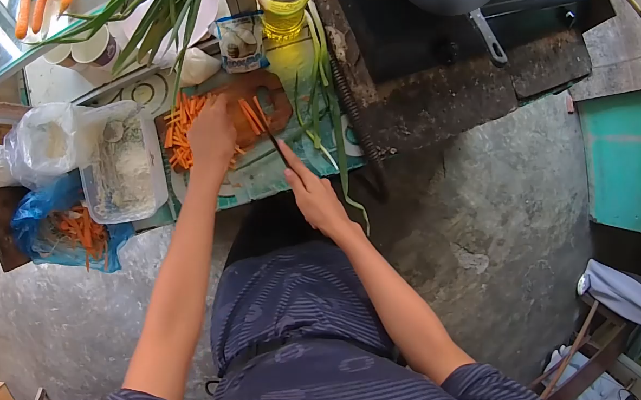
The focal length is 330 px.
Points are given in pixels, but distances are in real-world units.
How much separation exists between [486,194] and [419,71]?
126.9 cm

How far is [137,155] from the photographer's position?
0.540 metres

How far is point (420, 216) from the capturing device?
1.563 m

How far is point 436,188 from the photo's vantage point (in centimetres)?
153.8

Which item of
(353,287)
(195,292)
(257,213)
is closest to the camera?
(195,292)

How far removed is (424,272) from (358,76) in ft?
4.188

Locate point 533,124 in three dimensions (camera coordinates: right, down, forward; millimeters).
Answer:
(1314, -375, 1678)

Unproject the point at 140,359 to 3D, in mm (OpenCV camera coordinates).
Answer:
(-158, 161, 258)

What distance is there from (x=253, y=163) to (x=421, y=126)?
323mm

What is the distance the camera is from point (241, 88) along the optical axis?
21.16 inches

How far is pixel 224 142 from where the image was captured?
17.25 inches

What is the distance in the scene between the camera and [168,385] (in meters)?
0.251

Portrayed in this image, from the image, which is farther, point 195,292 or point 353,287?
point 353,287

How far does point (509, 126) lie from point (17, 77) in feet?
6.851

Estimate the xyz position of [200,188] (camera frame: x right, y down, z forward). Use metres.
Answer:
(-0.153, -0.013, 0.407)

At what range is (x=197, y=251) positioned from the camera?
372 mm

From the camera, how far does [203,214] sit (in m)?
0.397

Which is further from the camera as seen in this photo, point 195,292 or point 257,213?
point 257,213

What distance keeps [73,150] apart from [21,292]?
5.900ft

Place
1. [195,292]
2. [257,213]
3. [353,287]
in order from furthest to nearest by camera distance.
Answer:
[257,213] → [353,287] → [195,292]

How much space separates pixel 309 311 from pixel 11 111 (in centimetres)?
58.3

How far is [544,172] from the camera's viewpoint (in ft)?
6.126
